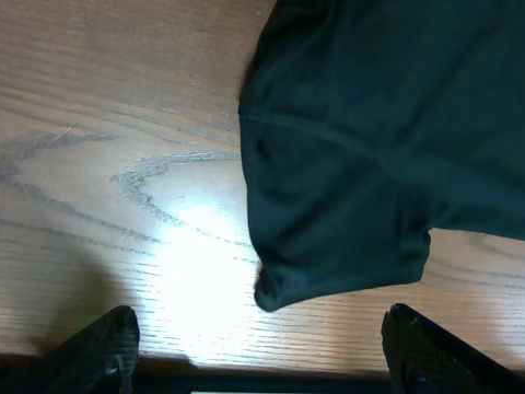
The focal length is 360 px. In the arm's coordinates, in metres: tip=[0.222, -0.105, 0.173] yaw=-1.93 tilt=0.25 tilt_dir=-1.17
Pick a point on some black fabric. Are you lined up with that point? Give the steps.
Black fabric: pixel (426, 114)
Spot straight below the gripper: (216, 173)
Offset right in the image: about 0.167 m
Offset up in the image: about 0.045 m
Image right, in the arm's axes = (cos(yaw), sin(yaw)) = (cos(-1.93), sin(-1.93)) = (-0.352, -0.936)
Image up, in the arm's axes = (-sin(yaw), cos(yaw)) = (0.936, -0.352)
Move = offset right * image right + offset up * image up = 0.167 * (-0.352, -0.936) + 0.045 * (0.936, -0.352) = (-0.017, -0.172) m
Goal = tip + move = (0.222, -0.105) + (-0.017, -0.172) = (0.205, -0.277) m
Distance to move = sqrt((-0.017)^2 + (-0.172)^2) = 0.173 m
Lined up (within 0.02 m)? 0.173 >= 0.02, so no
